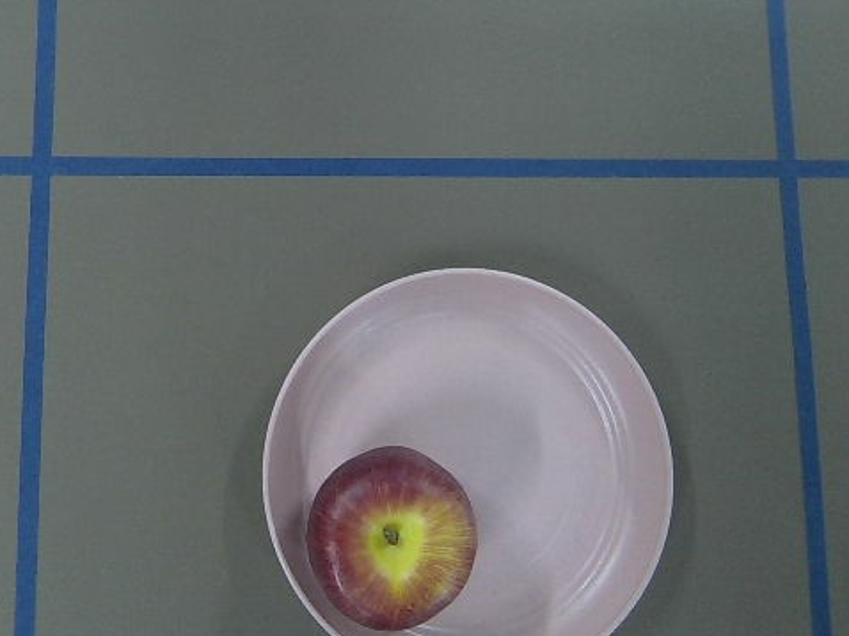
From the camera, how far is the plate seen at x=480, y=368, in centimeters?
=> approx. 42.7cm
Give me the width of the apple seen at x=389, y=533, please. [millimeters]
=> approx. 75mm
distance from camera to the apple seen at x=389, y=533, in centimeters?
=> approx. 35.3cm
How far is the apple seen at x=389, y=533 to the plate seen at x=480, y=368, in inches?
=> approx. 4.3in
